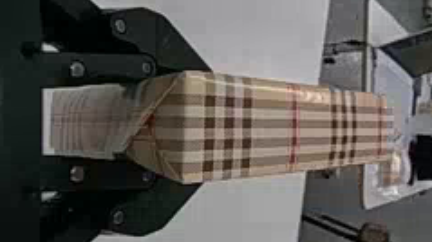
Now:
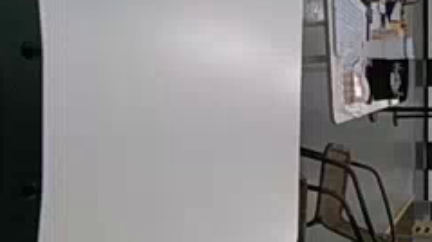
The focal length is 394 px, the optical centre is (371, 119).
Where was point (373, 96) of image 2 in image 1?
[415, 176]
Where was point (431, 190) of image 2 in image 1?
out of view
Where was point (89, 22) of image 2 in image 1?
out of view
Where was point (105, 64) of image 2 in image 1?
out of view
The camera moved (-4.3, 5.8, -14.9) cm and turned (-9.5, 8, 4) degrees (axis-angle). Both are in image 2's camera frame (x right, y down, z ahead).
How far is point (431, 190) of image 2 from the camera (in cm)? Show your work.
In image 1: out of view, so can't triangulate
Depth ≈ 902.7 cm
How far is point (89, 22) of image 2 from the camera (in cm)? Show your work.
In image 1: out of view, so can't triangulate
Depth ≈ 29.5 cm
